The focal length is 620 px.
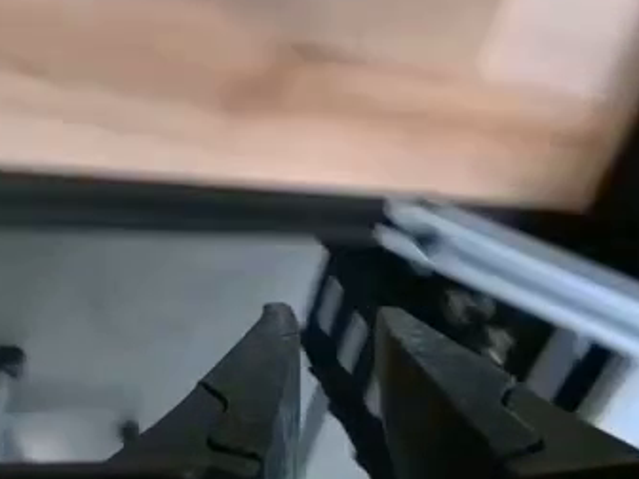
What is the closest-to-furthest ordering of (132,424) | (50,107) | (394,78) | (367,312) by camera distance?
1. (50,107)
2. (394,78)
3. (367,312)
4. (132,424)

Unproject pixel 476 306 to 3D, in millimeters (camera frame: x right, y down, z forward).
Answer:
(88, 38, 355)

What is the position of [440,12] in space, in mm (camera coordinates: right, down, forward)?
(40, -75, 204)

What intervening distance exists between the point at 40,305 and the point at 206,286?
0.326 meters

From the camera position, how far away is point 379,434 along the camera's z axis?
15.84 inches

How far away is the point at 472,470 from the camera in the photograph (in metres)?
0.067

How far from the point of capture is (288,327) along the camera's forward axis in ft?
0.310

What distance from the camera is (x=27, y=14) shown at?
0.157 meters

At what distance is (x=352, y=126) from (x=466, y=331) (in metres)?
0.185

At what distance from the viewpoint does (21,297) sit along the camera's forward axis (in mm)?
1128

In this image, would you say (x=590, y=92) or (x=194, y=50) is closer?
(x=194, y=50)

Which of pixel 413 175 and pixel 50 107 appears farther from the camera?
pixel 413 175

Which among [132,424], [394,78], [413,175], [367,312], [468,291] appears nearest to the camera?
[394,78]

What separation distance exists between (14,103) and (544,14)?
17.9 centimetres

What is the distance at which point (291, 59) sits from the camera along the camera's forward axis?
0.633ft

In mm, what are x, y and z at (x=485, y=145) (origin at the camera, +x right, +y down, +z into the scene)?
(65, -37, 243)

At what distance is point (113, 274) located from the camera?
1.180 metres

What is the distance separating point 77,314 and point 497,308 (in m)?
1.037

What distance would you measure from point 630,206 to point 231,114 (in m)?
0.178

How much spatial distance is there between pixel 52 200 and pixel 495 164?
167 mm

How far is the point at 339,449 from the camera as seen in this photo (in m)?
1.798

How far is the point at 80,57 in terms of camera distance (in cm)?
16.9

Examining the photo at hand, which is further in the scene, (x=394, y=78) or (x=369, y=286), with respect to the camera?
(x=369, y=286)
